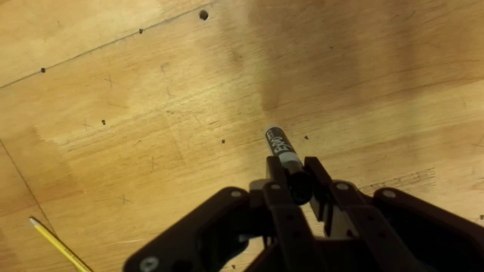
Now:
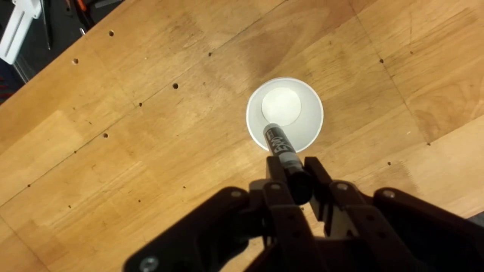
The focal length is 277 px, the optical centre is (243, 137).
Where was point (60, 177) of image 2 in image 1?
[101, 70]
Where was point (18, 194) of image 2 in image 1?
[21, 81]
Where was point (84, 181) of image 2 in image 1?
[141, 86]
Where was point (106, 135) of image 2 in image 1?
[203, 16]
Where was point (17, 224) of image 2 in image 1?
[7, 130]
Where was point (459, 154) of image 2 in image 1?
out of view
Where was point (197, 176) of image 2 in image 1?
[334, 125]
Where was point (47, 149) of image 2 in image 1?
[93, 15]
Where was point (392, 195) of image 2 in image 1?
on the gripper
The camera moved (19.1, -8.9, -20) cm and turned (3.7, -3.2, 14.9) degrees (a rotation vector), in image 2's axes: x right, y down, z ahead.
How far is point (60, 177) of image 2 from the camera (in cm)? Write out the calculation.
In image 1: (101, 70)
Lens distortion: small
With the camera's turn undone = (101, 70) rotated by (-3.7, 3.2, -14.9) degrees = (111, 125)
Disparity in y = 125 - 177 = -52 px
Pixels from centre = 125 - 137 = -12 px
Depth = (focal length × move down - pixels from centre × move ahead) / disparity = (277 × (-8.9) - (-12) × (-20)) / (-52) = (-2465.3 - 240) / (-52) = -2705.3 / (-52) = 52.0 cm
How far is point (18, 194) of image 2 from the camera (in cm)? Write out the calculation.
In image 1: (21, 81)
Lens distortion: small
With the camera's turn undone = (21, 81) rotated by (-3.7, 3.2, -14.9) degrees = (42, 155)
Disparity in y = 155 - 194 = -39 px
Pixels from centre = 155 - 137 = 18 px
Depth = (focal length × move down - pixels from centre × move ahead) / disparity = (277 × (-8.9) - 18 × (-20)) / (-39) = (-2465.3 - (-360)) / (-39) = -2105.3 / (-39) = 54.0 cm
